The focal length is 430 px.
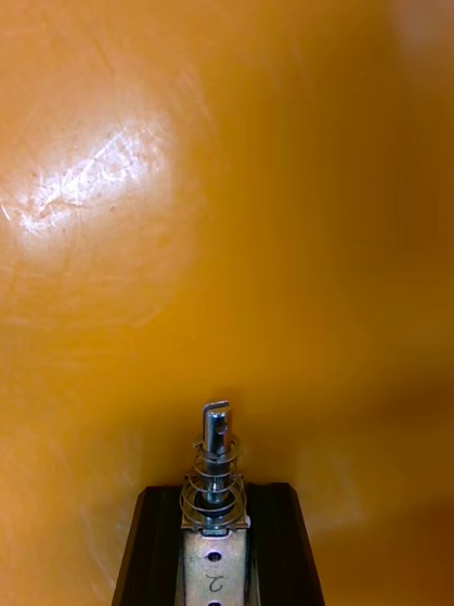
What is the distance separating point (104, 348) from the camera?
8.3cm

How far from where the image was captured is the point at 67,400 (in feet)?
0.287

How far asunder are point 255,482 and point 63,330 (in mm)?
53

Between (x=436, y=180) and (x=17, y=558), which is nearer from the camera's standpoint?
(x=436, y=180)

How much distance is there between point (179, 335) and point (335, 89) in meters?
0.051

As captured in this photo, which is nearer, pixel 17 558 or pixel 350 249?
pixel 350 249

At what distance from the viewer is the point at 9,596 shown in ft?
0.352

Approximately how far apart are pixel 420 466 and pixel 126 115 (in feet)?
0.304

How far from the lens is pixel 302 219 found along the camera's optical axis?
0.247 feet

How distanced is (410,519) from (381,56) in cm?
9.7

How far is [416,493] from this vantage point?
9.7 centimetres

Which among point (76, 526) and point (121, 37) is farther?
point (76, 526)

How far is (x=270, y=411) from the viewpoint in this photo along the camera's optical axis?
0.089m

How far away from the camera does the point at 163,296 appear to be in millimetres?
80

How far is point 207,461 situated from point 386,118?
7.1 centimetres

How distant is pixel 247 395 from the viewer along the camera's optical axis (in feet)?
0.286

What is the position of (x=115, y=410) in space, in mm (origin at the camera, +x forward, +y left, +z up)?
(88, 23, -22)

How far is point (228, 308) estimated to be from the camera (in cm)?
8.1

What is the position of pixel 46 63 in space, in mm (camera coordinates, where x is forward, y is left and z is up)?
(66, 29, 38)

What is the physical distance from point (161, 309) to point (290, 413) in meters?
0.035

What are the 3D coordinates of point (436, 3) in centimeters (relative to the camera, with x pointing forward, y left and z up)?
(6.4, -3.2, 4.6)
